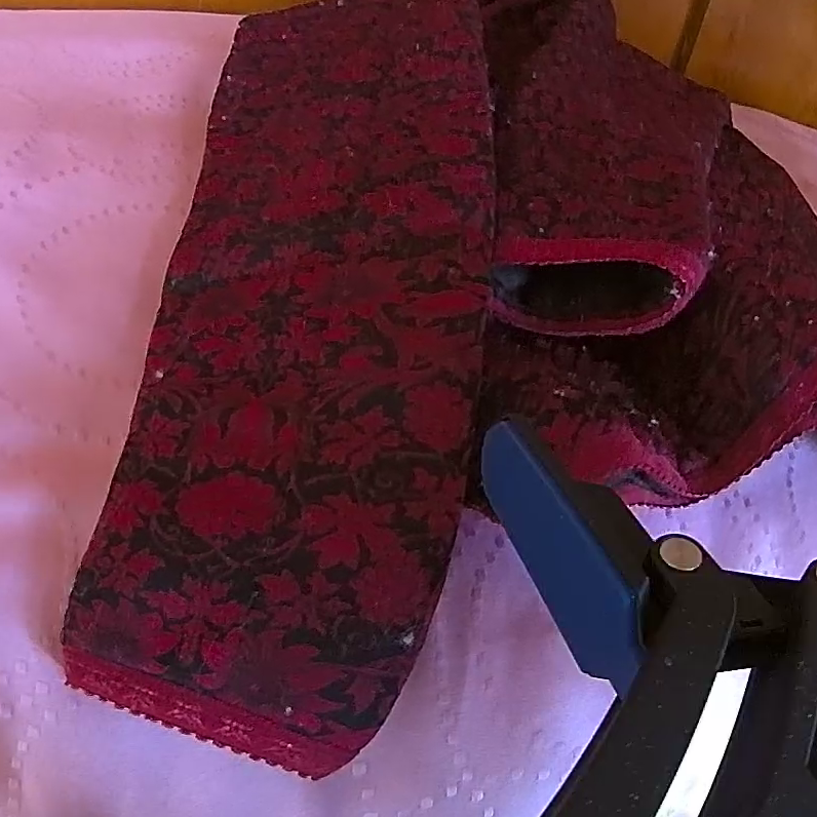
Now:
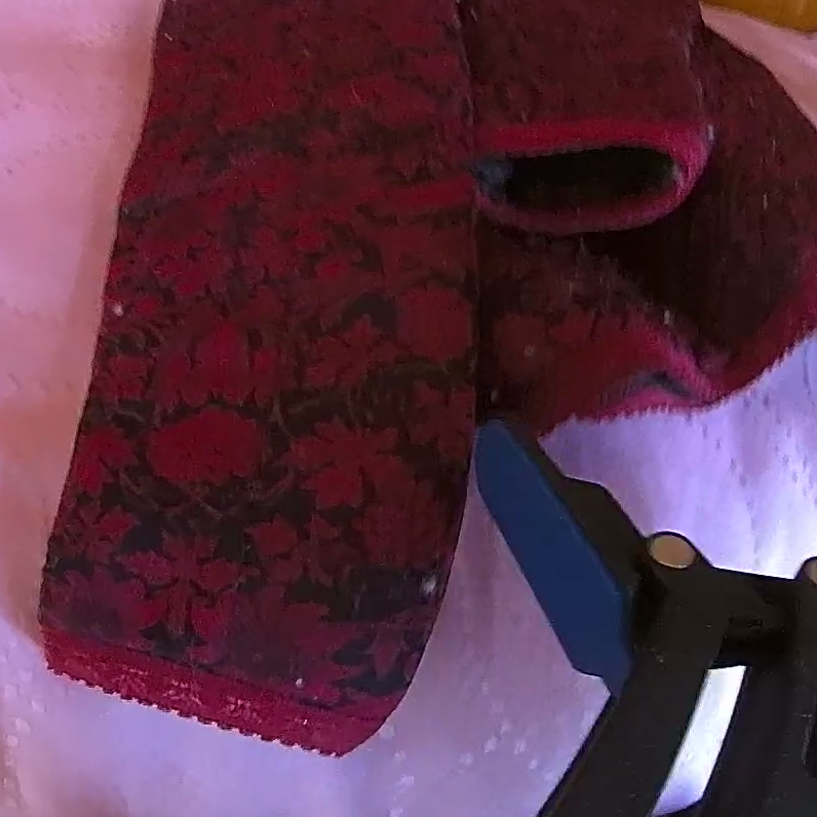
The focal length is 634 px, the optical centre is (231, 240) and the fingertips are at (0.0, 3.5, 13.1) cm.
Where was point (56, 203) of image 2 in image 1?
[109, 268]
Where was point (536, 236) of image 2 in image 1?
[543, 338]
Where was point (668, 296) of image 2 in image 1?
[657, 402]
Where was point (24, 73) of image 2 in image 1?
[84, 135]
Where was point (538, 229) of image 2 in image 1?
[545, 332]
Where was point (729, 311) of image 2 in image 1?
[712, 419]
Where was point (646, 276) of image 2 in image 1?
[639, 383]
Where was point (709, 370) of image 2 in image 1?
[689, 471]
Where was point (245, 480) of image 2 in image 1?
[260, 537]
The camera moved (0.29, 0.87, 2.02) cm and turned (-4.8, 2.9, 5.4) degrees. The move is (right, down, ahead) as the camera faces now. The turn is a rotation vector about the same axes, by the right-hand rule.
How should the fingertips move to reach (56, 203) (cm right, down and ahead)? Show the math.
In image 1: (109, 268)
Lens distortion: small
Corrected for the turn = (109, 268) rotated by (4.8, -2.9, -5.4) degrees = (76, 228)
Disparity in y = 228 - 203 = 25 px
Pixels from centre = 228 - 240 = -12 px
Depth = (focal length * move down - pixels from centre * move ahead) / disparity = (634 * 0.87 - (-12) * 2.02) / 25 = (551.58 - (-24.24)) / 25 = 575.82 / 25 = 23.0 cm
Right of the camera ~ -6.5 cm
Down from the camera ~ -1.4 cm
From the fingertips = (right, down, depth) - fingertips = (-6.5, -1.4, 23.0) - (0.0, 3.5, 13.1) = (-6.5, -4.9, 9.9) cm
Between the fingers? no
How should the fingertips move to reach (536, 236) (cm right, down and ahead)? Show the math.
In image 1: (543, 338)
Lens distortion: too large to triangulate
Depth ~ 17.8 cm
Right of the camera ~ 9.3 cm
Down from the camera ~ -0.1 cm
From the fingertips = (right, down, depth) - fingertips = (9.3, -0.1, 17.8) - (0.0, 3.5, 13.1) = (9.3, -3.6, 4.7) cm
Between the fingers? no
